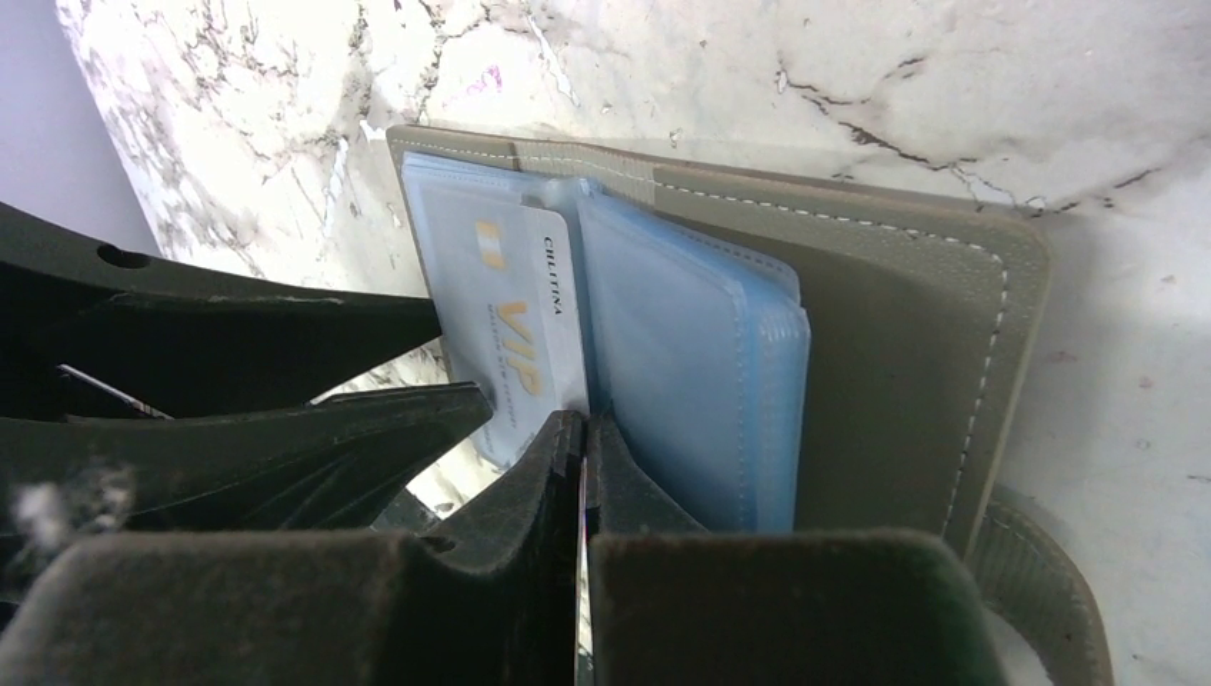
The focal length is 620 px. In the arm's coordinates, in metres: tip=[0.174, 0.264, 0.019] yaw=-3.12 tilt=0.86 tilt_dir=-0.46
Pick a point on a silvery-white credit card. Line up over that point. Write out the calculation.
Silvery-white credit card: at (493, 243)
Where the gripper would land: (611, 411)
Gap right in the picture ≈ -0.026 m
Gap up in the picture ≈ 0.041 m
Picture right, in the arm's axes = (cos(yaw), sin(yaw)) = (cos(-3.12), sin(-3.12)) = (-1.000, -0.022)
Picture up, in the arm's axes = (-sin(yaw), cos(yaw)) = (0.022, -1.000)
Move = gap right · picture right + gap up · picture up = -0.026 · (-1.000, -0.022) + 0.041 · (0.022, -1.000) = (0.027, -0.040) m
Target = tip + move = (0.174, 0.264) + (0.027, -0.040) = (0.201, 0.224) m
Length of the move = √(0.027² + (-0.040)²) = 0.048 m
Already lined up (within 0.02 m)? 0.048 ≥ 0.02, so no
